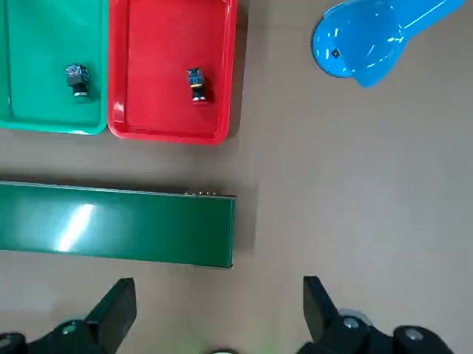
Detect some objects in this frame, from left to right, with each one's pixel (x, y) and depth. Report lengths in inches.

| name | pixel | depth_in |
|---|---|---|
| green plastic tray | [38, 38] | 24.6 |
| small toy figure | [77, 75] | 23.8 |
| red plastic tray | [153, 43] | 24.4 |
| small toy figure | [196, 76] | 23.3 |
| green plastic tray | [198, 230] | 23.8 |

